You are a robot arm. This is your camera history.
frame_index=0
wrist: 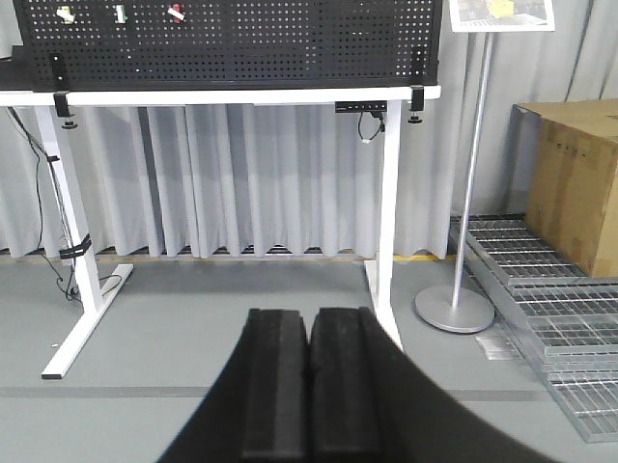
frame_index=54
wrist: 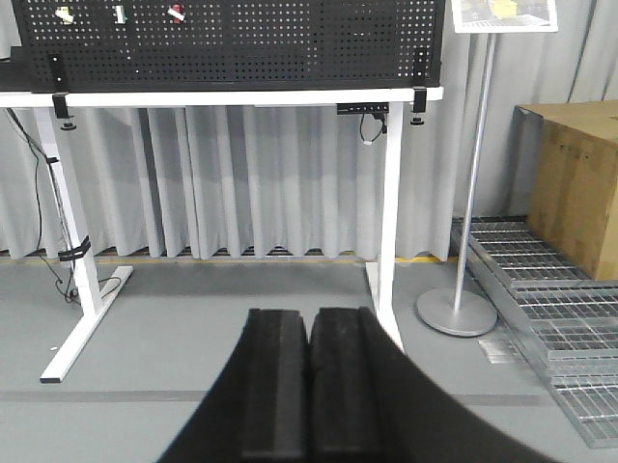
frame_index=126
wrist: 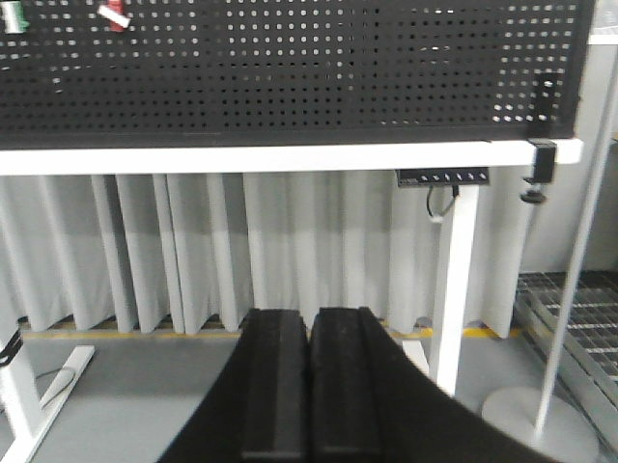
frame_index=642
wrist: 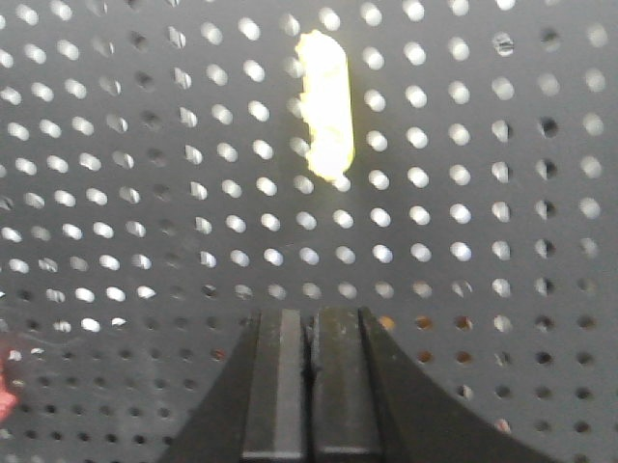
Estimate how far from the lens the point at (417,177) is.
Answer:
0.2 m.
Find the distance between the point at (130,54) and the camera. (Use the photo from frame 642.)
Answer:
0.2 m.
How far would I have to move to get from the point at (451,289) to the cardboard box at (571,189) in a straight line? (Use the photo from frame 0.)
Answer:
0.5 m.
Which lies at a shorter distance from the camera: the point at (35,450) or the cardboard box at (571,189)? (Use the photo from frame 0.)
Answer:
The point at (35,450).
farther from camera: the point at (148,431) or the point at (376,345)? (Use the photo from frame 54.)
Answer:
The point at (148,431).
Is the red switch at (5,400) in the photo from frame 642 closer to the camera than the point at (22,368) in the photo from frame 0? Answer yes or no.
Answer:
Yes.
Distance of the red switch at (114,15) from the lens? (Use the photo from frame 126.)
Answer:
0.6 m.
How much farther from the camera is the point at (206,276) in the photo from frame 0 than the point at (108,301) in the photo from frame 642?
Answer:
1.8 m.
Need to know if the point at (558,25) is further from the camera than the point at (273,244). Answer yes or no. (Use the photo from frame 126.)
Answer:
No.
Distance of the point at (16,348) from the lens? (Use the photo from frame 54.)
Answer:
1.6 m.
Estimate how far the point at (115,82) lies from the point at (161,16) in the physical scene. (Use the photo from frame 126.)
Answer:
0.1 m.
